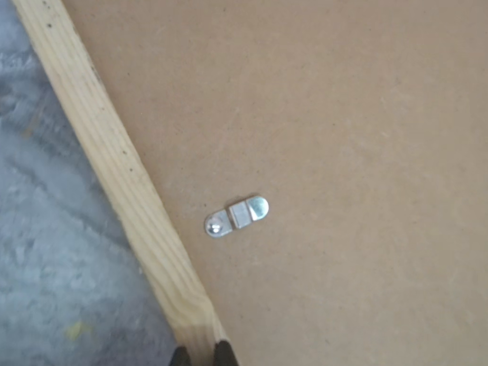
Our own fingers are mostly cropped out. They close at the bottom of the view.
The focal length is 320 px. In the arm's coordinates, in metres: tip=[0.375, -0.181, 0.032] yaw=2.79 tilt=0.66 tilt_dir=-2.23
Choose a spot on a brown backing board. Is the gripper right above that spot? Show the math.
Brown backing board: pixel (387, 56)
Spot straight below the gripper: (188, 347)
Error right in the image ≈ 0.086 m
Error up in the image ≈ 0.107 m
Image right, in the arm's axes = (cos(yaw), sin(yaw)) = (cos(2.79), sin(2.79)) = (-0.939, 0.344)
Image up, in the arm's axes = (-sin(yaw), cos(yaw)) = (-0.344, -0.939)
Move = error right × image right + error up × image up = 0.086 × (-0.939, 0.344) + 0.107 × (-0.344, -0.939) = (-0.118, -0.071) m
Goal = tip + move = (0.375, -0.181) + (-0.118, -0.071) = (0.257, -0.252) m
Length of the move = √((-0.118)² + (-0.071)²) = 0.138 m
Lined up (within 0.02 m)? 0.138 ≥ 0.02, so no
